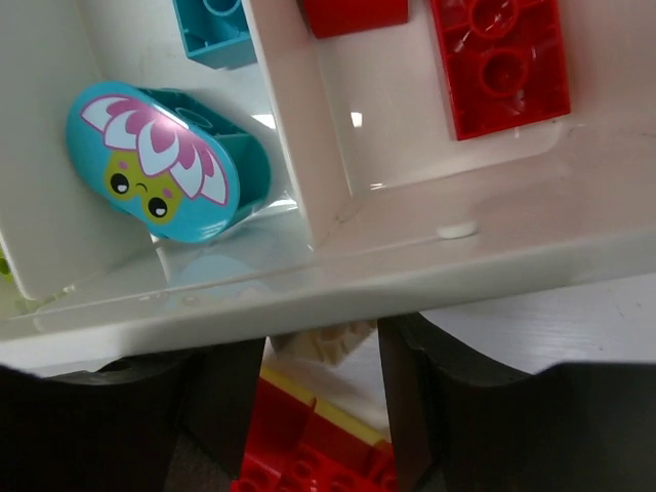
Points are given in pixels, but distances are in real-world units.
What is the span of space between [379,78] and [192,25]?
2.49 inches

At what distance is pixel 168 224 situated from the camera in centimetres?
13.3

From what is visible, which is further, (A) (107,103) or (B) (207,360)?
(A) (107,103)

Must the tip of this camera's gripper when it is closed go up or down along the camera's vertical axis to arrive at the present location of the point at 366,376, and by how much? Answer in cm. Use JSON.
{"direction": "down", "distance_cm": 3.9}

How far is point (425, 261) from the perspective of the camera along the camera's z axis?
6.8 cm

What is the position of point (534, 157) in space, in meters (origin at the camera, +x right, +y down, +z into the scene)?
(0.066, -0.029, 0.134)

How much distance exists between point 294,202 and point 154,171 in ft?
0.168

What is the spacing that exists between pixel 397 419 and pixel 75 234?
4.55 inches

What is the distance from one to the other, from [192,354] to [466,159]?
11.0 centimetres

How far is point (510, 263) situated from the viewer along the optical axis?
62 mm

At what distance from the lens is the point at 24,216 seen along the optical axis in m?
0.116

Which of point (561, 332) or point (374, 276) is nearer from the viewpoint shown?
point (374, 276)

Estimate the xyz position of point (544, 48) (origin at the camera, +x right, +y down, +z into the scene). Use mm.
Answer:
(59, -55, 112)

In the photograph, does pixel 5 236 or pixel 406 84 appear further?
pixel 406 84

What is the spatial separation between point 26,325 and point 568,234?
11.2 centimetres

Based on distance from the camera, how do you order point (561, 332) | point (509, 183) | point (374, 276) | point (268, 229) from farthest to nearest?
1. point (561, 332)
2. point (268, 229)
3. point (509, 183)
4. point (374, 276)

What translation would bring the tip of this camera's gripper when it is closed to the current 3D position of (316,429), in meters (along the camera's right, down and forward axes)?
(-0.003, 0.057, 0.015)

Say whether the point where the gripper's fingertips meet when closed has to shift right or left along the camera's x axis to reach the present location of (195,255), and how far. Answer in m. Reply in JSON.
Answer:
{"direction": "left", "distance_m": 0.038}

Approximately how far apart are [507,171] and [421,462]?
0.289 feet

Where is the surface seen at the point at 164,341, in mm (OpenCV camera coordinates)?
(-33, 19, 76)

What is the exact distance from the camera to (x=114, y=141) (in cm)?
12.8

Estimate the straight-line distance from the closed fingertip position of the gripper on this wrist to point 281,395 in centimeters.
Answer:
4.2

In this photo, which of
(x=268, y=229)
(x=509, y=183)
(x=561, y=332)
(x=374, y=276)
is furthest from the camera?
(x=561, y=332)

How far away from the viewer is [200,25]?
126 millimetres

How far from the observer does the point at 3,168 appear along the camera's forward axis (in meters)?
0.113

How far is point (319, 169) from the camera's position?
0.110m

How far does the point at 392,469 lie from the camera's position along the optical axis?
153 millimetres
